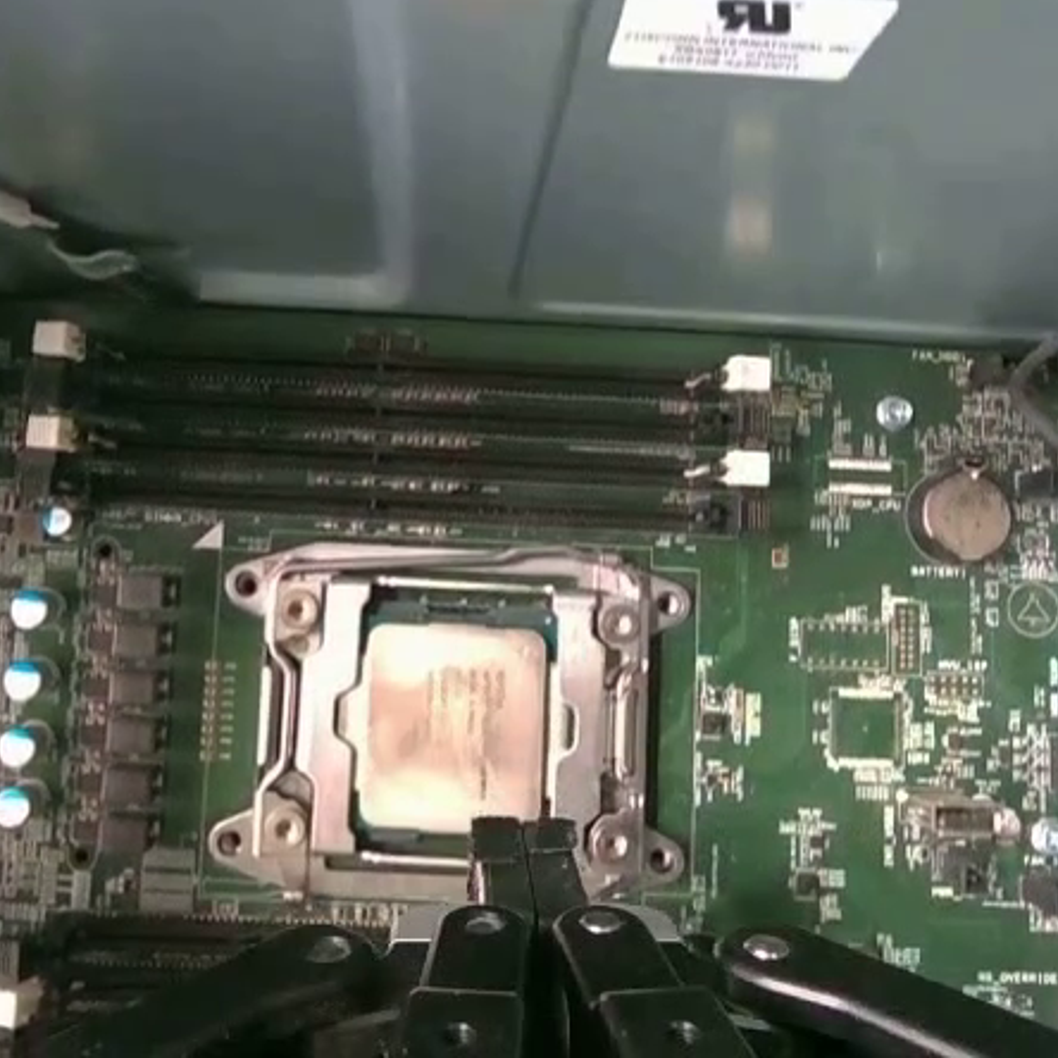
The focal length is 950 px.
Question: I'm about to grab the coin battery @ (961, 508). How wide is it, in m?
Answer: 0.023 m

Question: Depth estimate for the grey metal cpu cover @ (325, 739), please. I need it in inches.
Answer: 7.9 in

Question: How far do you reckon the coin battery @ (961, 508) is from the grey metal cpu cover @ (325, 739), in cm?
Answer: 14.9 cm

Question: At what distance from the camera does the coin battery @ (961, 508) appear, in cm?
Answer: 21.1 cm

